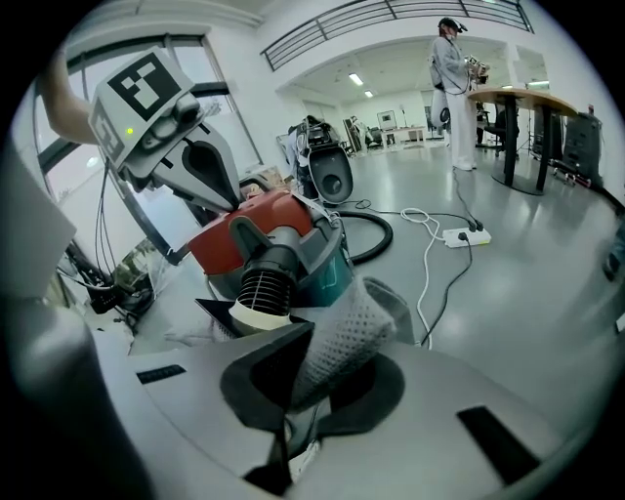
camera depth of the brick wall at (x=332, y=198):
not in the image
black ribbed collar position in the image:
(x=262, y=282)
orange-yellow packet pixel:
orange-yellow packet not visible
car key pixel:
not visible
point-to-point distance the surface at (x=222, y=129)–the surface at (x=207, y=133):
332.6cm
